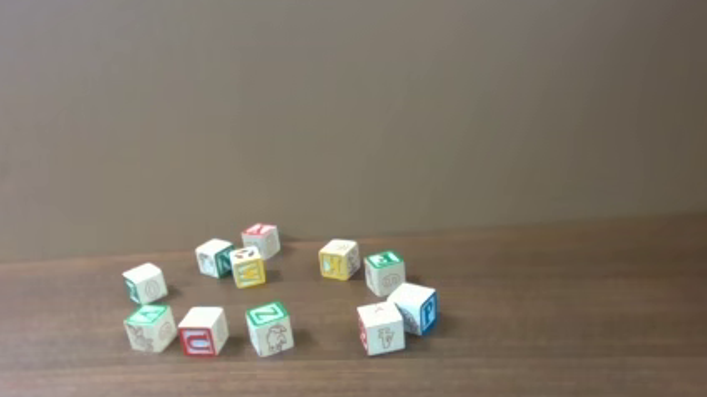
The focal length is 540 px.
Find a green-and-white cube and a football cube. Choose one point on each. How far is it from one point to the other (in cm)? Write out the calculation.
Green-and-white cube: at (267, 316), depth ≈ 44.2 cm
Football cube: at (412, 297), depth ≈ 44.2 cm
Difference in the image plane ≈ 11.9 cm
Depth difference = 44.2 − 44.2 = 0.0 cm
Distance = √(difference in the image plane² + depth difference²) = √(11.9² + 0.0²) = 11.9 cm
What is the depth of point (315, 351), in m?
0.441
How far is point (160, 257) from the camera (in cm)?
65.0
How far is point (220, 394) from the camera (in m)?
0.407
